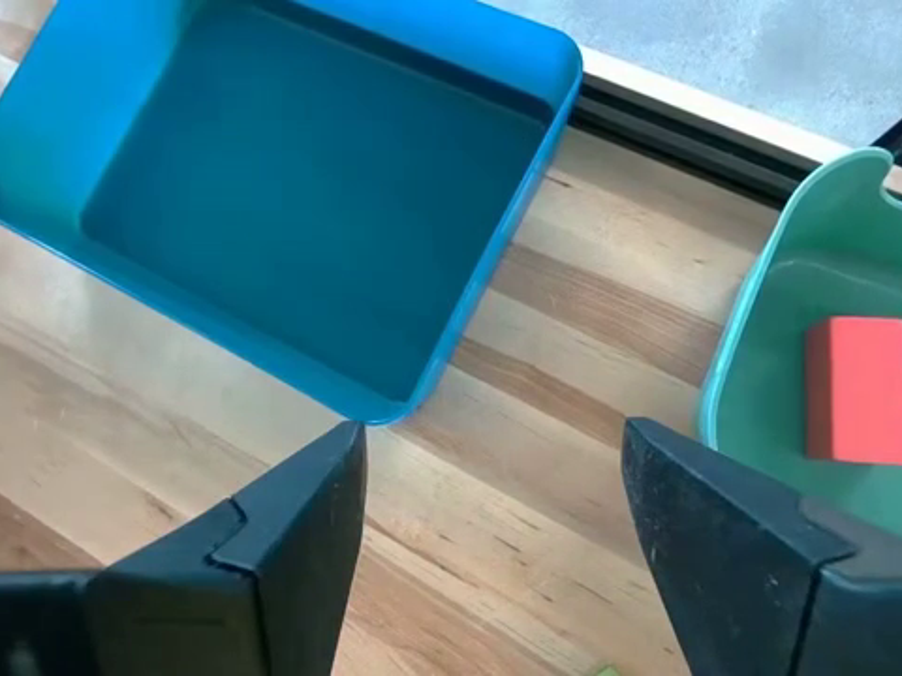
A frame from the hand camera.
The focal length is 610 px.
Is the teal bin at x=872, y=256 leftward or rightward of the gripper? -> right
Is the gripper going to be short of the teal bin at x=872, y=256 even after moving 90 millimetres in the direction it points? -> yes
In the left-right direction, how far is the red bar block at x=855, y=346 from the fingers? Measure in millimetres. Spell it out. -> one hundred sixty-three millimetres to the right
